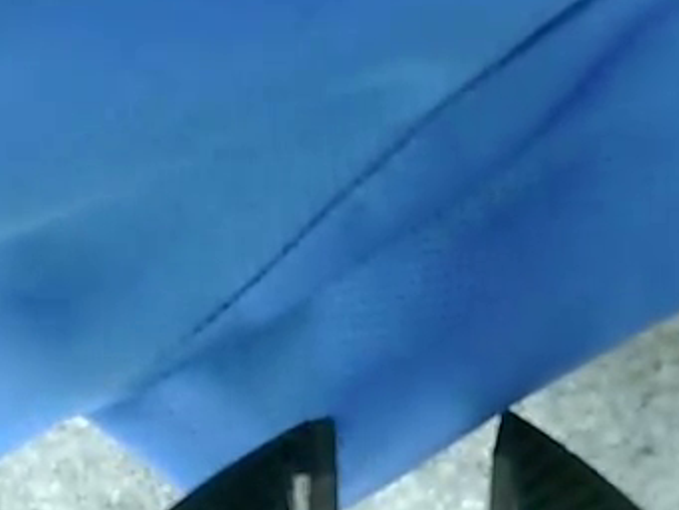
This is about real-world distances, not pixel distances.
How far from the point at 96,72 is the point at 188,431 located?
0.053 m

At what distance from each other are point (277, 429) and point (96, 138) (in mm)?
49

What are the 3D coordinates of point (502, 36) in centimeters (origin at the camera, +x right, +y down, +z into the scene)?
(2.0, -2.6, 10.9)

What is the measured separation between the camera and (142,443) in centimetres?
13.3

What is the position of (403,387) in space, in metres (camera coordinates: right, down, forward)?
(0.009, 0.019, 0.129)

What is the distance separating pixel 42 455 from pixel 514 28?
0.096 m

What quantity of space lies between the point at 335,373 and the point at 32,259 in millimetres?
44

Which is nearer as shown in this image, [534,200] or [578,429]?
[534,200]

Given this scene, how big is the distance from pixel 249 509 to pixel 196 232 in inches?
1.43

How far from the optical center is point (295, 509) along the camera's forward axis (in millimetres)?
116

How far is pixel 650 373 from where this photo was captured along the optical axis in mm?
140

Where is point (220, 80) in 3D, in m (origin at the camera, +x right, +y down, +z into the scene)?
(-0.014, -0.021, 0.110)

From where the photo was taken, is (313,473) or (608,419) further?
(608,419)

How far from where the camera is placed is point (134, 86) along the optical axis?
0.110 m

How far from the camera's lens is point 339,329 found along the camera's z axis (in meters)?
0.127

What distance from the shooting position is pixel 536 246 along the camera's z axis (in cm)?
12.2

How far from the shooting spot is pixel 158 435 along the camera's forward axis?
13.2 cm

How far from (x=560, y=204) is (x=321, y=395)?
0.044 metres

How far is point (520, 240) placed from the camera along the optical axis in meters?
0.122

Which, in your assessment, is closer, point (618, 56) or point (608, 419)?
point (618, 56)

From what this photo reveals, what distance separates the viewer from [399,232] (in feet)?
0.397
